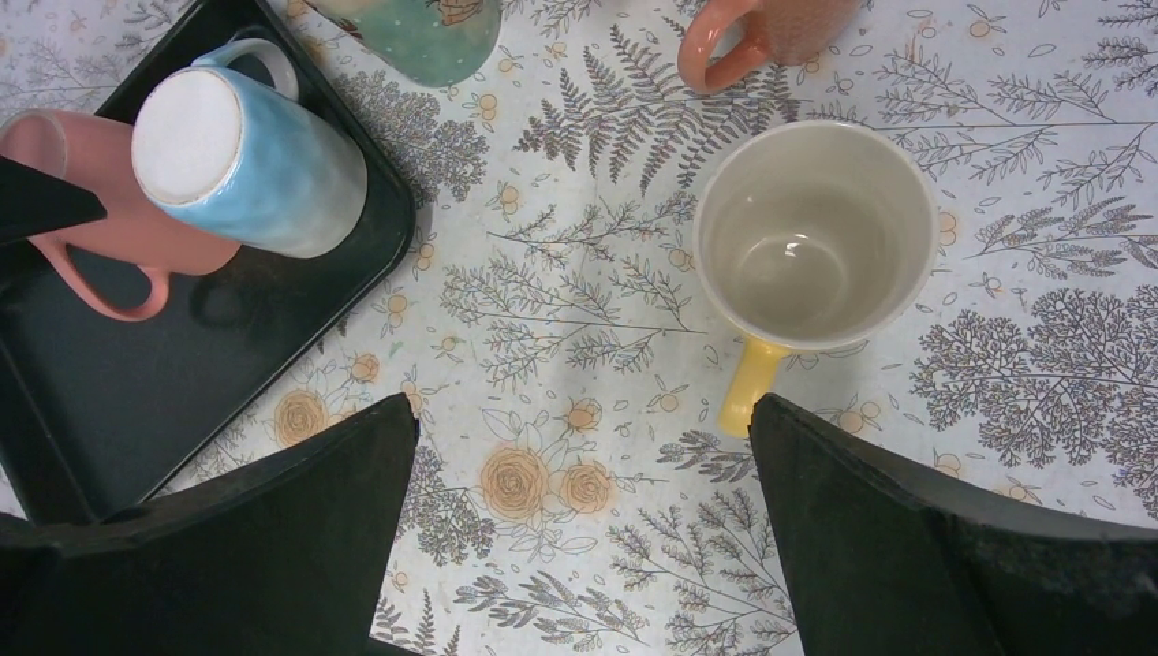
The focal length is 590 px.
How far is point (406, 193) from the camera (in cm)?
33.7
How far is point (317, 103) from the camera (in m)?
0.383
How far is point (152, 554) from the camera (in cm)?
6.0
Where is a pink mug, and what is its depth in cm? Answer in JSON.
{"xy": [70, 144], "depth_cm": 30.7}
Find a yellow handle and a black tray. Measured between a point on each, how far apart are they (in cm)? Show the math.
Yellow handle: at (761, 358), depth ≈ 21.3 cm
Black tray: at (122, 392), depth ≈ 40.8 cm
Gap in the image plane ≈ 38.8 cm
Depth gap = 40.8 - 21.3 = 19.5 cm
Distance = √(gap in the image plane² + depth gap²) = √(38.8² + 19.5²) = 43.4 cm
